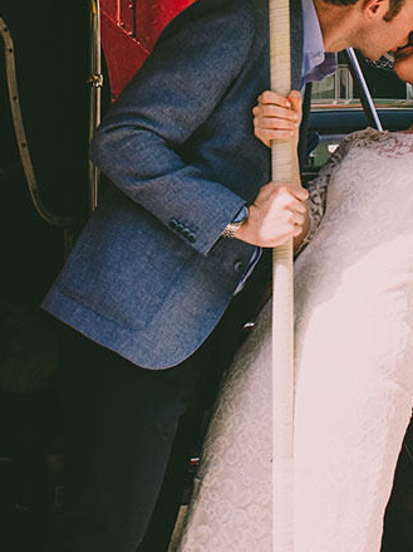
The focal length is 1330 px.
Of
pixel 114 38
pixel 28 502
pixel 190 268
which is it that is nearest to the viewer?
pixel 190 268

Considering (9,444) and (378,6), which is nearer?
(378,6)

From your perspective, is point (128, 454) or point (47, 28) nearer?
point (128, 454)

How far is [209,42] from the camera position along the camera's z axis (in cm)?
255

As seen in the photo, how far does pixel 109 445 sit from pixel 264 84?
77 centimetres

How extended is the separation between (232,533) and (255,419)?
0.24m

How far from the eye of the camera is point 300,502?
105 inches

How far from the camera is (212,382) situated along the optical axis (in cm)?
295

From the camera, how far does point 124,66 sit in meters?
5.02

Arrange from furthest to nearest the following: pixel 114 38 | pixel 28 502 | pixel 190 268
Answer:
pixel 114 38
pixel 28 502
pixel 190 268

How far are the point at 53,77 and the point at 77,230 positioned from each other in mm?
463

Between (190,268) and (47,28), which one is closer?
(190,268)

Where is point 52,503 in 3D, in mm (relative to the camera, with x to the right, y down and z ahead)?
(-372, 549, 3228)

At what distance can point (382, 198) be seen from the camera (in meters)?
2.75

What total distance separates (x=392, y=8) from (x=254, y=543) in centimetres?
115

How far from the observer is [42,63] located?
367 cm

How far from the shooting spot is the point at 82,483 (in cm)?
263

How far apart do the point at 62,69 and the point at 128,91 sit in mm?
1156

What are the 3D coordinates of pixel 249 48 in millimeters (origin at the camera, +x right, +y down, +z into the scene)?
(83, -439, 2561)

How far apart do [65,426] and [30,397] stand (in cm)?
65

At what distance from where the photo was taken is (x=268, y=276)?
298 centimetres

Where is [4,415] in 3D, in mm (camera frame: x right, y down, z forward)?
(-510, 352, 3388)

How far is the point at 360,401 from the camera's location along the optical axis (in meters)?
2.66
